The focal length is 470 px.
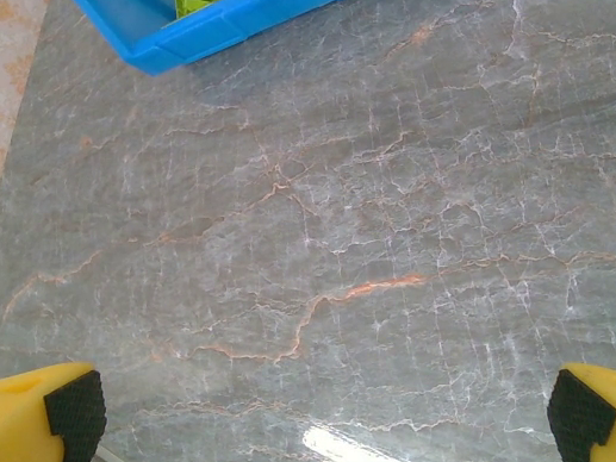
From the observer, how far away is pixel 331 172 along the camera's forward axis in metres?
0.33

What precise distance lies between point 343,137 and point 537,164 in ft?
0.43

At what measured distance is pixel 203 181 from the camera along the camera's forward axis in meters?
0.40

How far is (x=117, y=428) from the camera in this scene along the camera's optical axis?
1.349 feet

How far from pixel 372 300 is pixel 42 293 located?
38.5cm

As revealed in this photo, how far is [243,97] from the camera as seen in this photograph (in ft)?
1.29

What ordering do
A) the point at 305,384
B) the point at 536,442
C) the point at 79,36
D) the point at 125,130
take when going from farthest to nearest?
1. the point at 79,36
2. the point at 125,130
3. the point at 305,384
4. the point at 536,442

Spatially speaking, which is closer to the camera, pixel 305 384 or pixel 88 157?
pixel 305 384

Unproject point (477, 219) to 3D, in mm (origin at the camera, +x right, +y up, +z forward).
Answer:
(101, 7, 273)

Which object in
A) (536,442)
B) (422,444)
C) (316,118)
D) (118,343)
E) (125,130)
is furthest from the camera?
(125,130)

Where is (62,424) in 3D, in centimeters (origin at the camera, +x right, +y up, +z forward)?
(-4.3, -3.4, 8.4)

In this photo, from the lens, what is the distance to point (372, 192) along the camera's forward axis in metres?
0.31

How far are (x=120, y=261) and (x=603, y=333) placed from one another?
390mm

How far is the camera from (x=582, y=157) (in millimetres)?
248

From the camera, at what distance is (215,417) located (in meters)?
0.36

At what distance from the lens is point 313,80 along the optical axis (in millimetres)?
355

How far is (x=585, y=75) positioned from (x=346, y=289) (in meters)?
0.19

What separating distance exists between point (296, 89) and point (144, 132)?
0.18 meters

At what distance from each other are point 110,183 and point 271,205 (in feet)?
0.68

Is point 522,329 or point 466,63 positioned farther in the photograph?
point 466,63

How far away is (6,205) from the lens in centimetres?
58.2

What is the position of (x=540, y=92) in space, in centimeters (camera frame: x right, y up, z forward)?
(13.7, 8.2, 26.4)

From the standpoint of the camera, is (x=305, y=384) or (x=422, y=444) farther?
(x=305, y=384)
